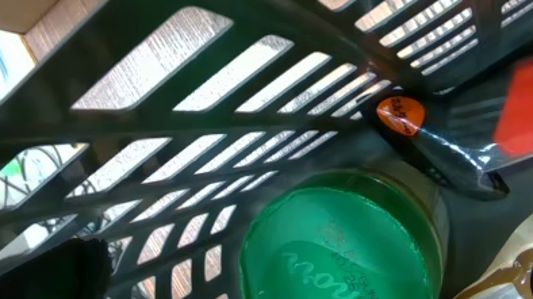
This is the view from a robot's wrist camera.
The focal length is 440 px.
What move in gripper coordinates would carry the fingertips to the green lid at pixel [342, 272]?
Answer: Right: 1.0 centimeters, down: 3.5 centimeters, forward: 2.9 centimeters
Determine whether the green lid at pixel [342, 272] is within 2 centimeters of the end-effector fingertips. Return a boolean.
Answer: False
